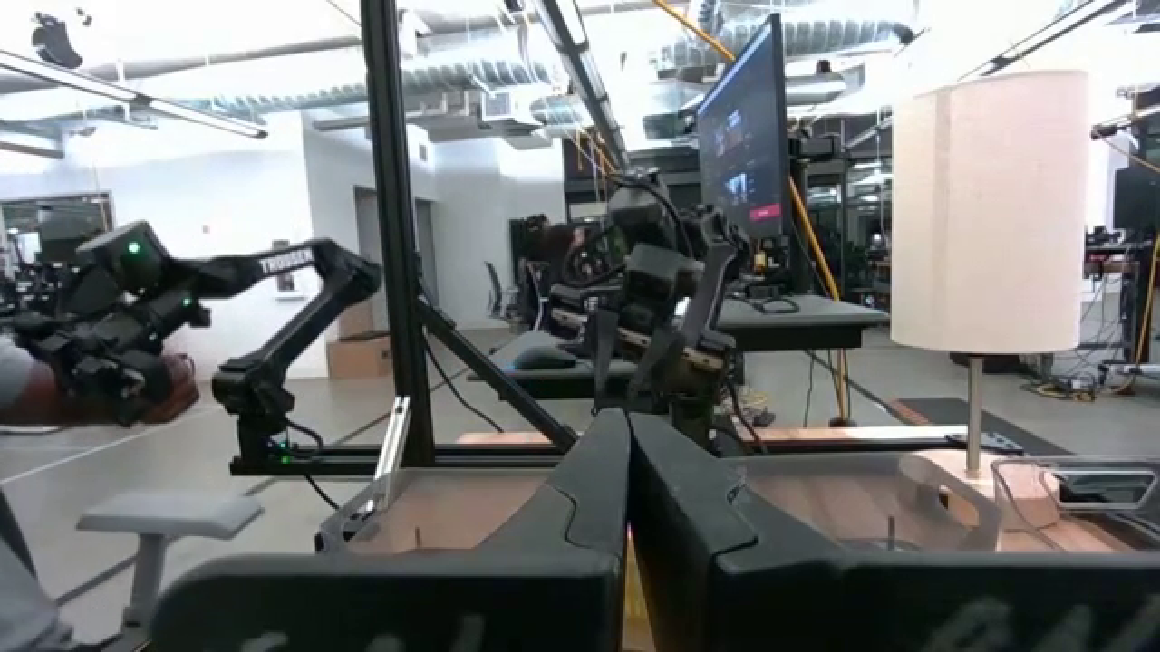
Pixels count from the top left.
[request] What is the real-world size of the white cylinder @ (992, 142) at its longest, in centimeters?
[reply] roughly 23.7cm
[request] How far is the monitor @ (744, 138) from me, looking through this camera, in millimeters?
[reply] roughly 1189mm
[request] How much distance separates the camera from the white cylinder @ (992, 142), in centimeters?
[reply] roughly 50.2cm
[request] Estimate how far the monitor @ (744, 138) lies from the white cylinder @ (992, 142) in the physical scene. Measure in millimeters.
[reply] roughly 723mm
